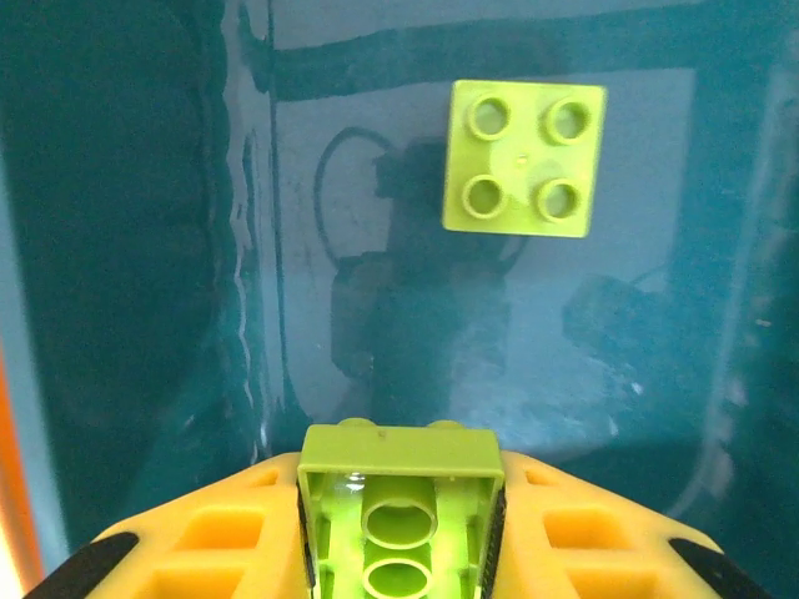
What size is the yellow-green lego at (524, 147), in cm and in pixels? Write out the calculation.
Real span ≈ 3.1 cm
Edges: (519, 233), (529, 83)
Span in pixels = √((529 − 519)² + (233 − 83)²) = 150 px
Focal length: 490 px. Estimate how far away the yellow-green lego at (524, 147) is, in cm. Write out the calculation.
Depth = focal length × real span ÷ span in pixels = 490 × 3.1 ÷ 150 = 10.1 cm
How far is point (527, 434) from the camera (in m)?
0.139
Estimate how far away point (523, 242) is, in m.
0.127
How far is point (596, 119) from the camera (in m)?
0.100
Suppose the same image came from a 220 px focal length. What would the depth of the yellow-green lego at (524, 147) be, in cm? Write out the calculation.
Depth = focal length × real span ÷ span in pixels = 220 × 3.1 ÷ 150 = 4.5 cm
